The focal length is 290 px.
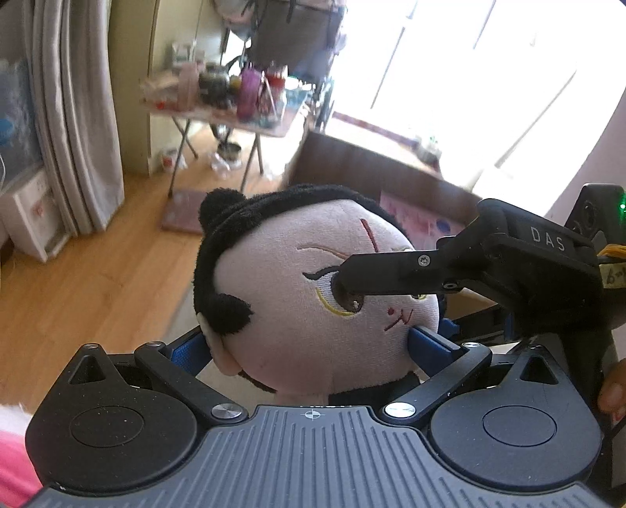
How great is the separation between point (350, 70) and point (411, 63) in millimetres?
505

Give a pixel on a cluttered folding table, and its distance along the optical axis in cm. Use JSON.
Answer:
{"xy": [235, 106], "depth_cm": 89.2}

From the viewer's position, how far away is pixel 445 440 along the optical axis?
0.166 ft

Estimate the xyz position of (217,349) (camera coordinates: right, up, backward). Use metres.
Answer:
(-0.043, -0.041, -0.123)

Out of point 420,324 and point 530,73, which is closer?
point 420,324

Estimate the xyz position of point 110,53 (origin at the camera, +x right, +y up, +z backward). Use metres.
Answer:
(-0.837, 0.844, -0.757)

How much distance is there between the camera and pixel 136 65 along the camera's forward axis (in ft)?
2.707

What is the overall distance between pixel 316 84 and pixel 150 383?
62.26 inches

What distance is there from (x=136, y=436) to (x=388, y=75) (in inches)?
100.49

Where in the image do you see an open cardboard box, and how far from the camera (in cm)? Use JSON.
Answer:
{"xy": [372, 172], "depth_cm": 51.0}

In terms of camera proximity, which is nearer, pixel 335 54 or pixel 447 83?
pixel 335 54

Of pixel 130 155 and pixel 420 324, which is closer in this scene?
pixel 420 324

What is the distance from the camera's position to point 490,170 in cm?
143.0

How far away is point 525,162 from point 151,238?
2.057 metres

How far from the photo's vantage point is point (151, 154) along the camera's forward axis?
116.6 centimetres

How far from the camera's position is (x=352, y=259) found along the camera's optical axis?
124 mm

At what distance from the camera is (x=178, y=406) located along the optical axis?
6.2 cm

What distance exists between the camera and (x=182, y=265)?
98.8cm

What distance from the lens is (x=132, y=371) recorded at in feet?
0.275
